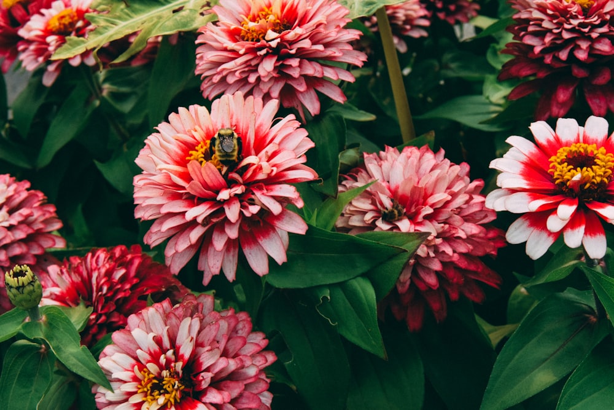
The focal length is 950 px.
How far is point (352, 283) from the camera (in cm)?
39.5
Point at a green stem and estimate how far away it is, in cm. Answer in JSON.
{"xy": [396, 76], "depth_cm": 52.1}
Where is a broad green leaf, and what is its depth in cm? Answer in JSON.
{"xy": [326, 259], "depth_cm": 39.3}
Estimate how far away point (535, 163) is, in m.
0.390
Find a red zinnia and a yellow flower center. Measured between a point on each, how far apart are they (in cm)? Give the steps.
Red zinnia: at (432, 212), depth ≈ 41.4 cm
Yellow flower center: at (262, 25), depth ≈ 43.0 cm
Offset in the image plane ≈ 11.3 cm
Depth offset = 43.0 − 41.4 = 1.6 cm
Distance = √(offset in the image plane² + depth offset²) = √(11.3² + 1.6²) = 11.4 cm
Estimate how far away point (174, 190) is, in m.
0.374
